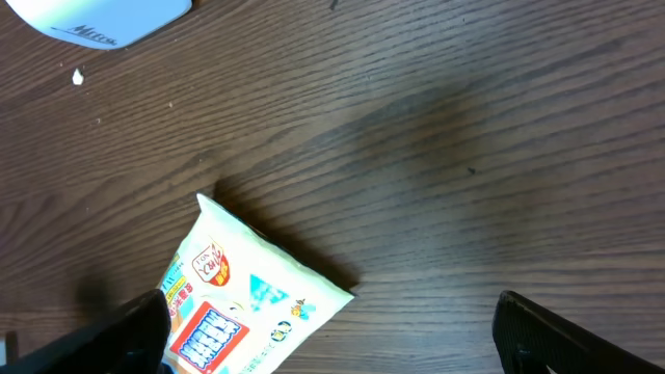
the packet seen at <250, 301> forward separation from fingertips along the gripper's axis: 12.3 cm
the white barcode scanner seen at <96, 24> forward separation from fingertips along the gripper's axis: 16.3 cm
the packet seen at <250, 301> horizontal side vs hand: Left
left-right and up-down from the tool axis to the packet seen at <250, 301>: 6.0 cm left, 11.4 cm down
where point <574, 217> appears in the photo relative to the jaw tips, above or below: Above
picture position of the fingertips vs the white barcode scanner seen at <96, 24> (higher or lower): Lower
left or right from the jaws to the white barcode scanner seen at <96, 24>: Left
